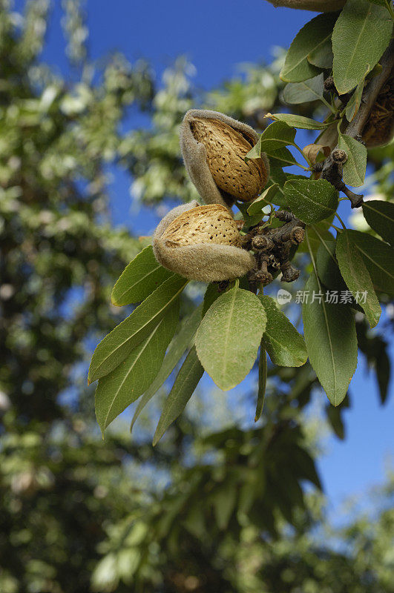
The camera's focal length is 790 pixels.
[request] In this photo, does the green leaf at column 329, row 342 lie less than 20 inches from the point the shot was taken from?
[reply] yes
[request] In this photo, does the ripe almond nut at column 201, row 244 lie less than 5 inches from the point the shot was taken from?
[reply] no
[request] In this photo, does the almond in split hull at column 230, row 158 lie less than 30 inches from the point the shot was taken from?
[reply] yes
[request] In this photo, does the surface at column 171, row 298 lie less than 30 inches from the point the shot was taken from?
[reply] yes
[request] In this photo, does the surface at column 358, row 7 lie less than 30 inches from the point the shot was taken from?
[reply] yes
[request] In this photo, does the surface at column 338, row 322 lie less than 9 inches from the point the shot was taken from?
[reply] no
